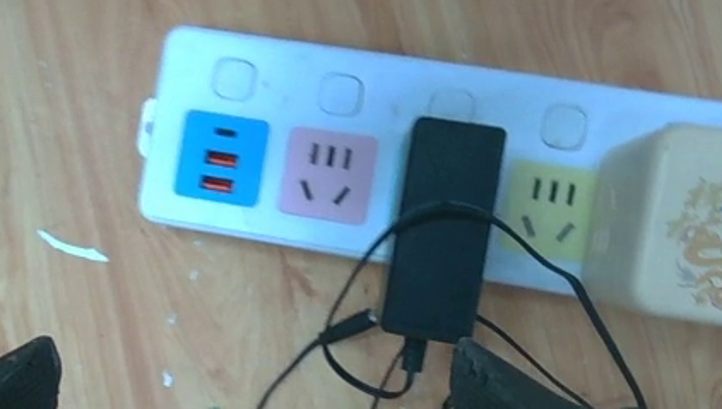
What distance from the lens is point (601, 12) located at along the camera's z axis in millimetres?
317

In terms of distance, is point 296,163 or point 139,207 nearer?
point 296,163

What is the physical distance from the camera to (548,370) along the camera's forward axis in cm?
30.8

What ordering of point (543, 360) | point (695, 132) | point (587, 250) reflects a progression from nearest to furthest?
point (695, 132), point (587, 250), point (543, 360)

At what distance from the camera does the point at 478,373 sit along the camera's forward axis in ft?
0.420

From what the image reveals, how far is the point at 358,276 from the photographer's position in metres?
0.311

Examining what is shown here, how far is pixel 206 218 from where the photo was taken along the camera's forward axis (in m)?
0.283

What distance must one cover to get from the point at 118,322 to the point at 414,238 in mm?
149

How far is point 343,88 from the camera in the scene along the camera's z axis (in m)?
0.286

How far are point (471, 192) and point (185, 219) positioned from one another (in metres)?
0.113

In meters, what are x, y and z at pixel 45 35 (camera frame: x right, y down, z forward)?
(-0.141, -0.075, 0.320)

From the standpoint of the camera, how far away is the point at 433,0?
0.318 m

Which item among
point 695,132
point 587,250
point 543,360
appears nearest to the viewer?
point 695,132

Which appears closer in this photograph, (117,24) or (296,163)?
(296,163)

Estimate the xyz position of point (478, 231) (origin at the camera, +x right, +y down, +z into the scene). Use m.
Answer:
(0.036, 0.009, 0.238)

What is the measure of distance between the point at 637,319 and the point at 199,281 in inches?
7.16

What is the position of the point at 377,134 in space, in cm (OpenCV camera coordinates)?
(0.5, -2.6, 28.4)

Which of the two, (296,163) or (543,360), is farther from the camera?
(543,360)

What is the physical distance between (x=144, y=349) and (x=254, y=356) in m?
0.048

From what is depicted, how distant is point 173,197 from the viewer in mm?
284

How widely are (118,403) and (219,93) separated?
0.141m

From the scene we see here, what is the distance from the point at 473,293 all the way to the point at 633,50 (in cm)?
14.1

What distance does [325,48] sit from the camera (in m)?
0.287
